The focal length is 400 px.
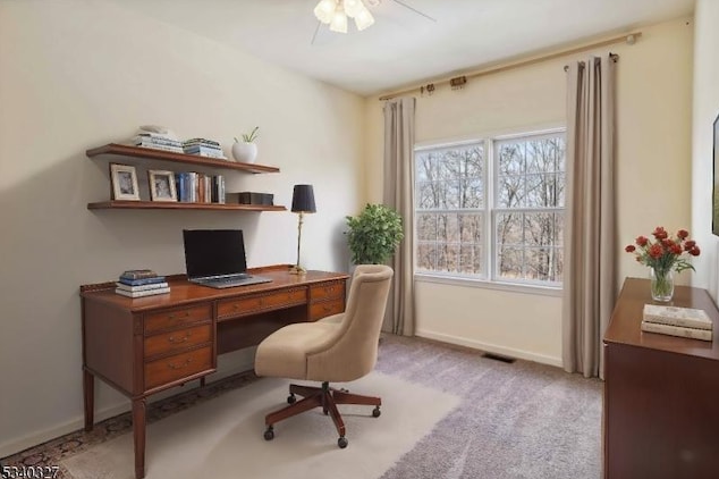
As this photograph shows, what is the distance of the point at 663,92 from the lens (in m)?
2.78

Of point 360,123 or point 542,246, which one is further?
point 360,123

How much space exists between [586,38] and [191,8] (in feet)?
9.17

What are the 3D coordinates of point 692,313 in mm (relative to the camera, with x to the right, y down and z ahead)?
(1220, 272, 1470)

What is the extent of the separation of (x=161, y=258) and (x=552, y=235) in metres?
3.05

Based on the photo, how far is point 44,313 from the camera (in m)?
2.22

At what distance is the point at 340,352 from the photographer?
7.04ft

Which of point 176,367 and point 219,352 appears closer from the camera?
point 176,367

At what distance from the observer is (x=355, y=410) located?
252 cm

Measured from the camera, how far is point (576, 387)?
286 centimetres

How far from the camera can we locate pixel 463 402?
103 inches

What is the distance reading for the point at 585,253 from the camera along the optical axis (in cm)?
304

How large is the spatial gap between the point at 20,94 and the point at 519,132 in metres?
3.40

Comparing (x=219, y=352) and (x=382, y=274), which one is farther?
(x=219, y=352)

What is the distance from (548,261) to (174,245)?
298 centimetres

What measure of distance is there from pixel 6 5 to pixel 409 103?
3045mm

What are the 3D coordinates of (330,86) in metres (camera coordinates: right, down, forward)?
(-0.29, -1.51, 3.97)

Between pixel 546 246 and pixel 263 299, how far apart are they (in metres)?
2.40

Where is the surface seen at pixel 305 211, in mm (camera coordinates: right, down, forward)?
(-441, -227, 3289)

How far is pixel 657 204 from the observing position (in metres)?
2.83

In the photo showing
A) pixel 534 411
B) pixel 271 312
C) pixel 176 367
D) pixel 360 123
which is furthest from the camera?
pixel 360 123

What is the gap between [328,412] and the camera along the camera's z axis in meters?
2.39

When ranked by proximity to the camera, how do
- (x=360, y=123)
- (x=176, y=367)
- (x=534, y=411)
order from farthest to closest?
(x=360, y=123) → (x=534, y=411) → (x=176, y=367)
